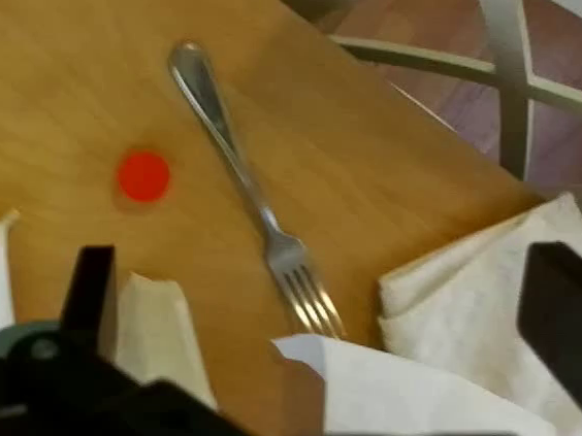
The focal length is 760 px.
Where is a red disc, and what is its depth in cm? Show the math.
Location: (141, 174)
Edge pixels: (118, 176), (169, 176)
Apparent span = 169 - 118 = 51 px
Actual span: about 3.2 cm
Distance = focal length * actual span / apparent span = 760 * 3.2 / 51 = 47.7 cm
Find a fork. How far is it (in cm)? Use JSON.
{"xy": [302, 290], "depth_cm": 49.8}
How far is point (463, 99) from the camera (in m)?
1.244
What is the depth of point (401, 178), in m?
0.498
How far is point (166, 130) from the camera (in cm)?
47.7
